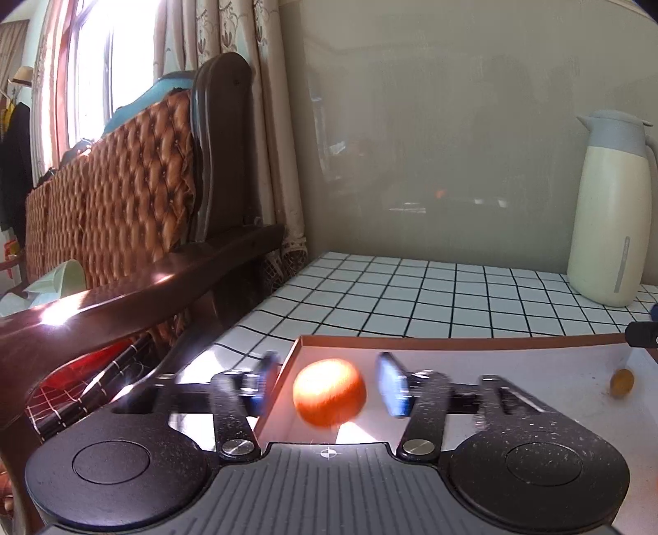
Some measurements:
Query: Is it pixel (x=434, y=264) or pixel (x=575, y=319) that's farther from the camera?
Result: pixel (x=434, y=264)
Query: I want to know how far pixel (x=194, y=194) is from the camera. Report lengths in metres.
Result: 0.44
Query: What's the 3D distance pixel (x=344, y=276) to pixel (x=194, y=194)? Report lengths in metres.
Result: 0.27
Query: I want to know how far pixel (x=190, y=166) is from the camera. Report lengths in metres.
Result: 0.44
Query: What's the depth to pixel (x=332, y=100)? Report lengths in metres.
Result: 0.49
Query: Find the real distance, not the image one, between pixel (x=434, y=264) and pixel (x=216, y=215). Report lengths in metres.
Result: 0.36
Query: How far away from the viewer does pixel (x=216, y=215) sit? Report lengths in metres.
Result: 0.46
